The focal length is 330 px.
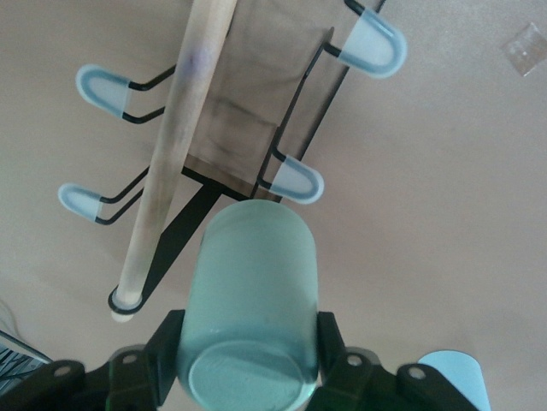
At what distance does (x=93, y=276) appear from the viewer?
1.455 feet

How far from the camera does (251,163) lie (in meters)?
0.324

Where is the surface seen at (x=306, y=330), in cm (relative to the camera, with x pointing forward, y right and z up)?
(12.8, 1.2, -4.8)

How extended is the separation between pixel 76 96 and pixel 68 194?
0.185 metres

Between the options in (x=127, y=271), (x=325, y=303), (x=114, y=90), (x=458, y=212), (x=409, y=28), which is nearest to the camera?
(x=114, y=90)

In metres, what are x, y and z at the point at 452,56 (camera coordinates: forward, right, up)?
(0.251, 0.135, 0.115)

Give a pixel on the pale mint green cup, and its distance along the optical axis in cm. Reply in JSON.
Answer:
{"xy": [248, 308], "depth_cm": 12.6}

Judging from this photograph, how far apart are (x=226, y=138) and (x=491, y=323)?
1.159ft

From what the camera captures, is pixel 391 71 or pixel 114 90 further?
pixel 114 90

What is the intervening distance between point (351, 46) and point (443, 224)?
0.247 meters

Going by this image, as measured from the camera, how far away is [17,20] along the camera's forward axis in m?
0.294

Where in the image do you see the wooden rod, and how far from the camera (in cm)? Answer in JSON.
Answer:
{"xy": [174, 145], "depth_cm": 13.6}

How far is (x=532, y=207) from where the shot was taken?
0.297 meters

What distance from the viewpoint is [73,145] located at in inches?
13.69

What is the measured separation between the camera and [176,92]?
0.125 meters

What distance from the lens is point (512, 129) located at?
0.882 ft

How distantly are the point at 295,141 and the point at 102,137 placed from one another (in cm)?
19.8

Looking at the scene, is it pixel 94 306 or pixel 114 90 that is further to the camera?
pixel 94 306

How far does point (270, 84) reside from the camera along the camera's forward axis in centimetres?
28.4
